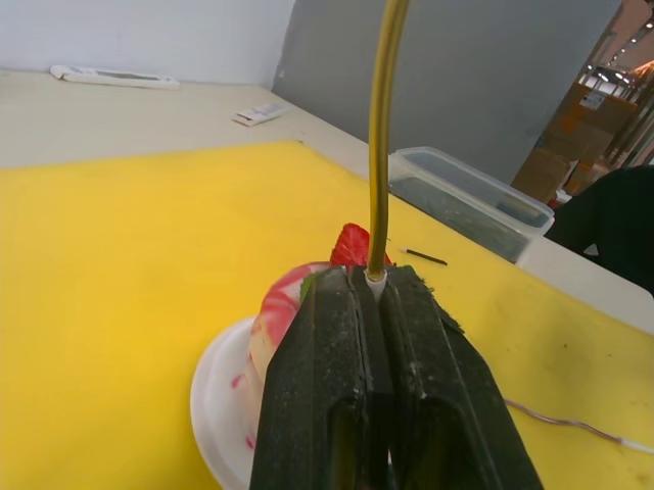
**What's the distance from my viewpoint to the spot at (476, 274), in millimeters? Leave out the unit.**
409

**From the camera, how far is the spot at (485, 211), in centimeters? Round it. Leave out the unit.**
47

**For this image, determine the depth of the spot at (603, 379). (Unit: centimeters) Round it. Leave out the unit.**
32

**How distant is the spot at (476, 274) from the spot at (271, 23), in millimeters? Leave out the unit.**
699

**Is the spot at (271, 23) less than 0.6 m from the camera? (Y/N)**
N.

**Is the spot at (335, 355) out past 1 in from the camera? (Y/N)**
Y.

